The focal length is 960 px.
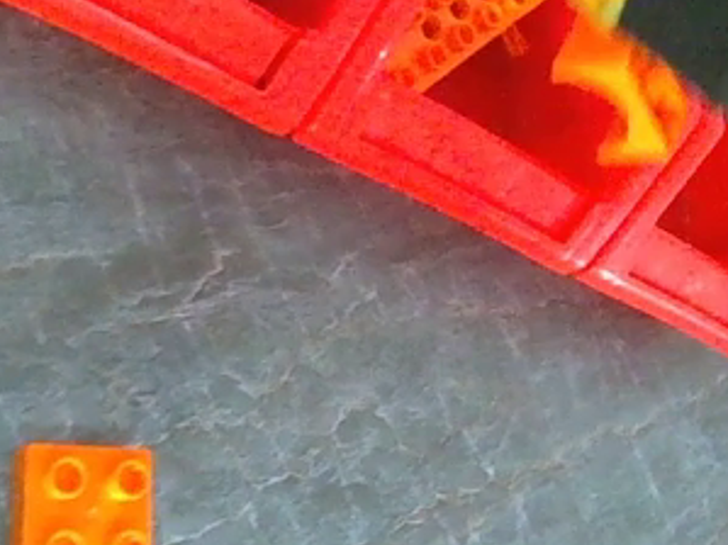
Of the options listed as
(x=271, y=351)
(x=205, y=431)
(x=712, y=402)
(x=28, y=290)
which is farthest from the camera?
(x=712, y=402)

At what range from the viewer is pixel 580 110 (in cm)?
34.3

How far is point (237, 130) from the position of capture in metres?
0.290

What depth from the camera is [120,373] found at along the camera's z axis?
24.4 cm

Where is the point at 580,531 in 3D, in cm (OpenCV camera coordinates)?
(7.5, 9.0, 34.4)

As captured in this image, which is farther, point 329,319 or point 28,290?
point 329,319

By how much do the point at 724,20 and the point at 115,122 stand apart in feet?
0.516

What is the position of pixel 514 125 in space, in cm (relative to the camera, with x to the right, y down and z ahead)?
(5.7, -5.6, 36.5)

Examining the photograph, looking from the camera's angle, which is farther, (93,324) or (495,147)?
(495,147)

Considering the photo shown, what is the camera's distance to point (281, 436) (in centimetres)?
27.1

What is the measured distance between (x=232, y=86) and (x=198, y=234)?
46 millimetres

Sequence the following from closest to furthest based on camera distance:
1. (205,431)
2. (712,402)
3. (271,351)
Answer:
(205,431), (271,351), (712,402)

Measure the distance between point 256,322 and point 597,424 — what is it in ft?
0.505

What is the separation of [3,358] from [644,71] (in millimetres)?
167

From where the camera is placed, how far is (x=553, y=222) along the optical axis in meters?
0.321

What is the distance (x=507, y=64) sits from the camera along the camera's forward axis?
38.1 centimetres

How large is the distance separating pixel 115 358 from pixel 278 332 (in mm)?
54

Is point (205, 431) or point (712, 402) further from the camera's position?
point (712, 402)

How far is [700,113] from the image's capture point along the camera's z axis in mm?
308

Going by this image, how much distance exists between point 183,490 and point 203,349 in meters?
0.038

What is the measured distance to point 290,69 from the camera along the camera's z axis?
0.828 feet

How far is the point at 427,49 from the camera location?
0.313 meters

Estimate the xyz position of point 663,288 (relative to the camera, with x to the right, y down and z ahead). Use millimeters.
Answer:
(107, 5, 354)
